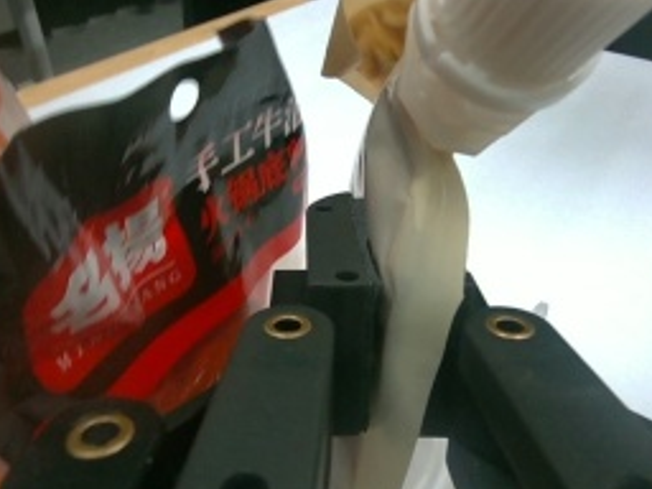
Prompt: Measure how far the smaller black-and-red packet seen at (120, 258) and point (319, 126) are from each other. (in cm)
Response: About 30.8 cm

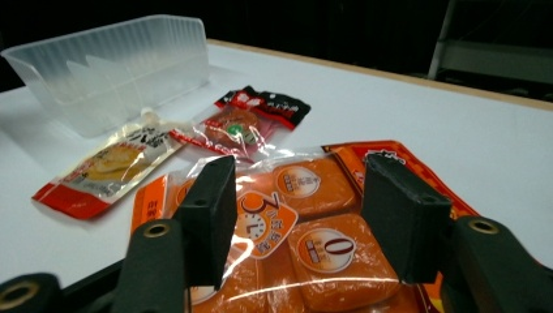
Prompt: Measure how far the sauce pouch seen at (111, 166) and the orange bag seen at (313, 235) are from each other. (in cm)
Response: About 21.3 cm

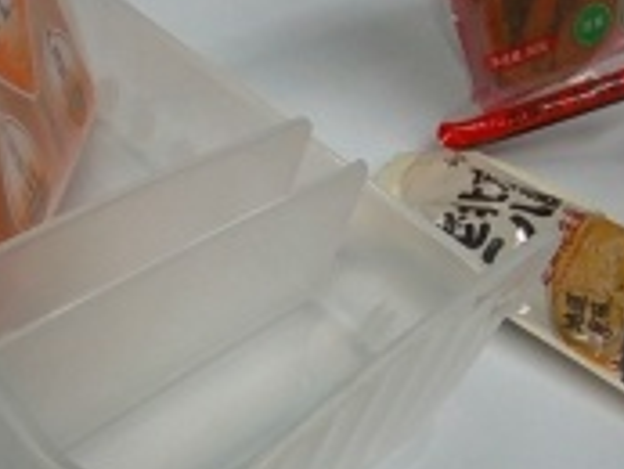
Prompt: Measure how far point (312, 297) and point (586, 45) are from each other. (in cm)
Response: About 18.1 cm

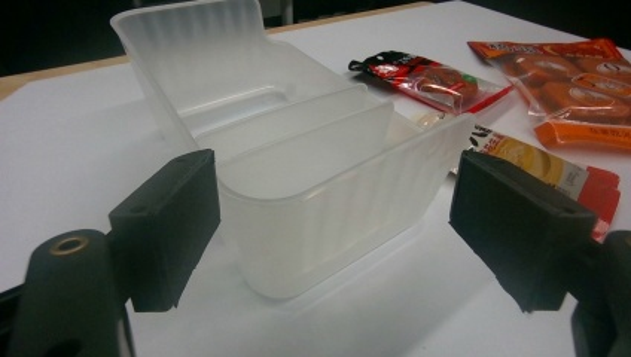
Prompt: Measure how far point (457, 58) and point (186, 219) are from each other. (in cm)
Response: About 44.8 cm

